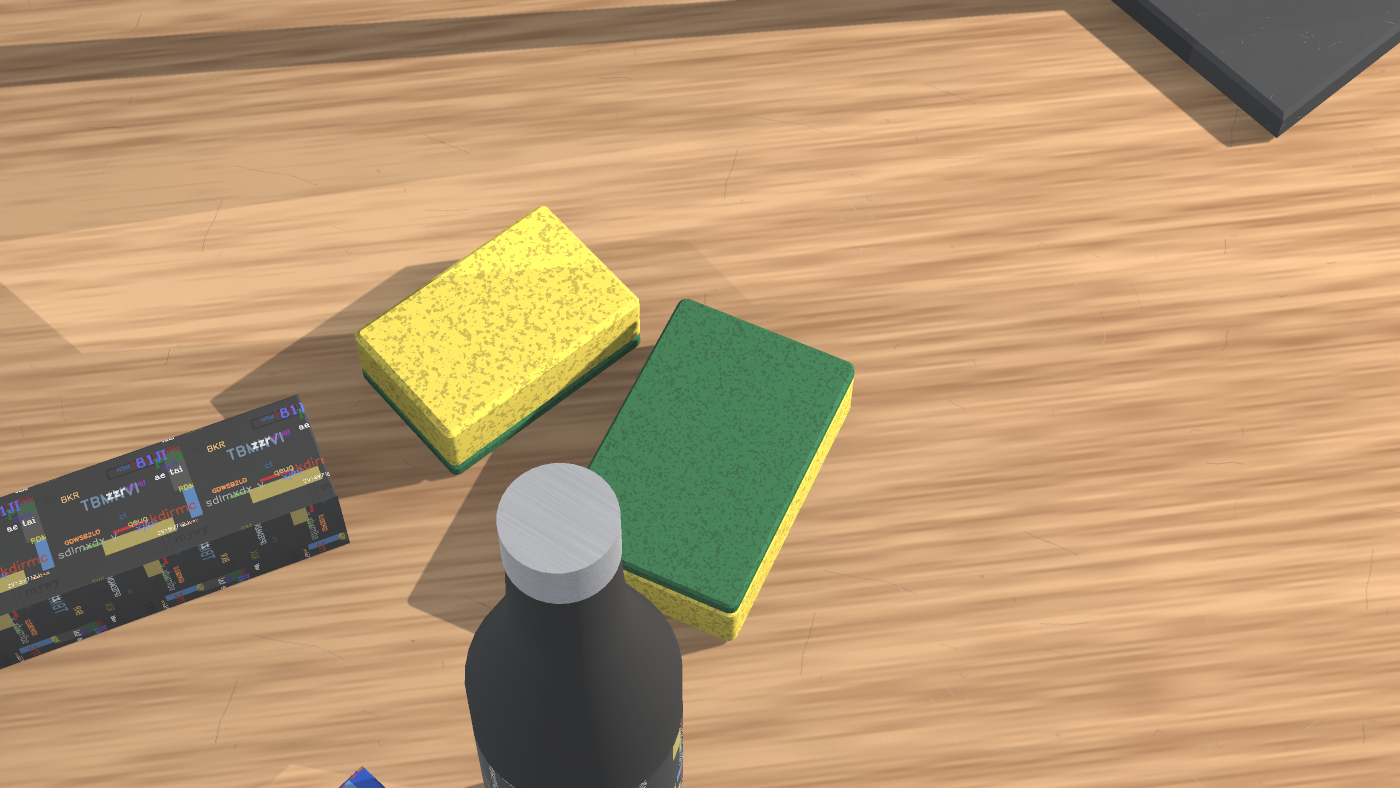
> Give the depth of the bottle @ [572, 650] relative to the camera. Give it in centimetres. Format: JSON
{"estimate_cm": 61.0}
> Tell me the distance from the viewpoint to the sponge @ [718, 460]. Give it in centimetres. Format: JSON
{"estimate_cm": 81.8}
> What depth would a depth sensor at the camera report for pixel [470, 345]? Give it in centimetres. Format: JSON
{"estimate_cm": 83.9}
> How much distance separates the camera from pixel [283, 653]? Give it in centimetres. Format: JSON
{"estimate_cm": 81.2}
